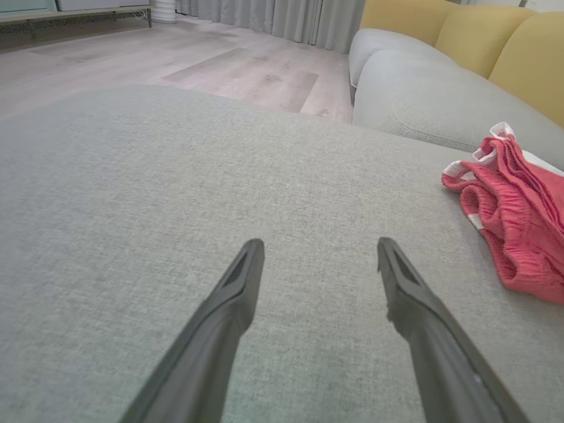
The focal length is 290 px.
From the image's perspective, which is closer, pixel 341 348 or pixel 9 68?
pixel 341 348

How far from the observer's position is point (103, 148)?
0.803 feet

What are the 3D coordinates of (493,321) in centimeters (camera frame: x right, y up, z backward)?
(11.7, -6.1, -14.2)

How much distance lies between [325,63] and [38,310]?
280.2cm

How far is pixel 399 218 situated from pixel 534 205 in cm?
8.4

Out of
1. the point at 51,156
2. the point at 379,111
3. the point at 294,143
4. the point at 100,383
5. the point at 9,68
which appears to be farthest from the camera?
the point at 9,68

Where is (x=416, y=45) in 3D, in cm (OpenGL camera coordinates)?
(77.1, 95.8, -159.0)

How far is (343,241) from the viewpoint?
180mm

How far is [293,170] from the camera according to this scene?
0.242m

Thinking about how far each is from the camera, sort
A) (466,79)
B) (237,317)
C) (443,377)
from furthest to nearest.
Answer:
(466,79), (237,317), (443,377)

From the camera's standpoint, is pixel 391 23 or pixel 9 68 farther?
pixel 391 23

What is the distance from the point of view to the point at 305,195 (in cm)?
21.4

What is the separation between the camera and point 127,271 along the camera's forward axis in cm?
15.3

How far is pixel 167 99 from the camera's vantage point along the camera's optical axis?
0.357m

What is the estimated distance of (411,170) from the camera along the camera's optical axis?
267mm

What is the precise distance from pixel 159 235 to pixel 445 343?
0.156m

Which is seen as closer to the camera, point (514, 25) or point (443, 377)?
point (443, 377)

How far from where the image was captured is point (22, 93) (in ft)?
3.947

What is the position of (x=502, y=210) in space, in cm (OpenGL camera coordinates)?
(14.3, 0.1, -17.0)

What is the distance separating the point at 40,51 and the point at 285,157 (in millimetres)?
2033

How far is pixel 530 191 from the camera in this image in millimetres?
167

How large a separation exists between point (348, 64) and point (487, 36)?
4.757 ft

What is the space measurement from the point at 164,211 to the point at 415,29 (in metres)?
2.795
